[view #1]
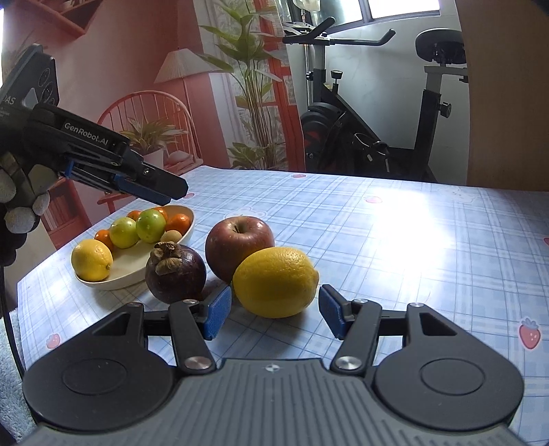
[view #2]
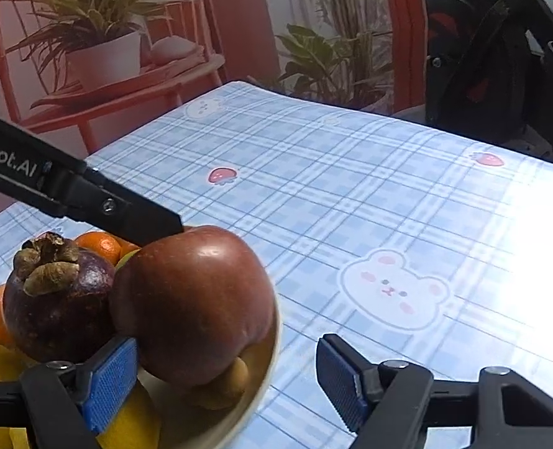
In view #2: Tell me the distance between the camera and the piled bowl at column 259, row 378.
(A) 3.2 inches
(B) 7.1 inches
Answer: (B)
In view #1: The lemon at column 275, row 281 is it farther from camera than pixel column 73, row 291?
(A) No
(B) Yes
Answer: (A)
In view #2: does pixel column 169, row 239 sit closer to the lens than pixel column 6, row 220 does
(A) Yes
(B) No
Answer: (A)
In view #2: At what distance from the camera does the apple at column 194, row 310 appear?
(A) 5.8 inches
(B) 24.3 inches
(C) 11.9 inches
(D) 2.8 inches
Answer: (A)
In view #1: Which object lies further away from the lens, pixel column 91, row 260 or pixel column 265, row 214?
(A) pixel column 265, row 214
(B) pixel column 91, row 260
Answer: (A)
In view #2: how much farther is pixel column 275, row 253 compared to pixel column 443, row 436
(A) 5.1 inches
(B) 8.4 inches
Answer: (A)
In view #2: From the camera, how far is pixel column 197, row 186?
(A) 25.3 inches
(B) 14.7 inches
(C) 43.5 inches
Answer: (B)
